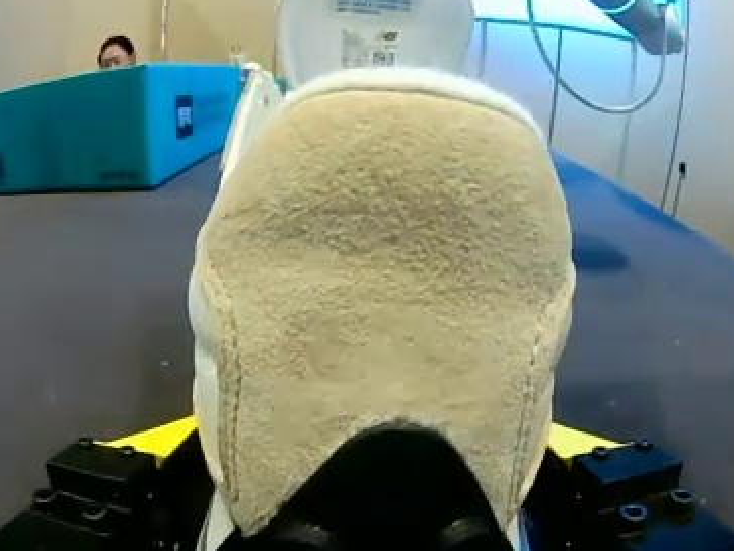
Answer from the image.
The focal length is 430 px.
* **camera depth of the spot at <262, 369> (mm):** 61
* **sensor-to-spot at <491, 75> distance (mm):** 1993
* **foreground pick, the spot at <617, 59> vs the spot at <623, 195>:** spot at <623, 195>
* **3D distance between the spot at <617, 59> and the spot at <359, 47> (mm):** 2358
